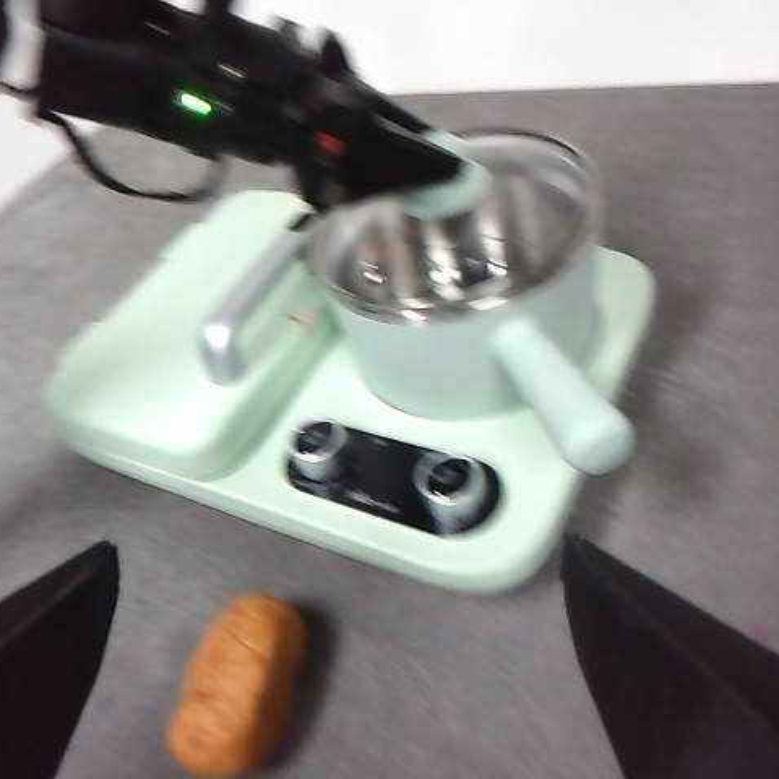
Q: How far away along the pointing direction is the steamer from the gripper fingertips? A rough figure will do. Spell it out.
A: twenty-six centimetres
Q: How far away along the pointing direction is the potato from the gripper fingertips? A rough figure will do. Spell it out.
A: eighteen centimetres
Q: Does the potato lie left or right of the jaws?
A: left
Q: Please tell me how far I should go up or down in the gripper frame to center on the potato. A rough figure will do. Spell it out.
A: twenty centimetres down
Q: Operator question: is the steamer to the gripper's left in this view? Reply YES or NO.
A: NO
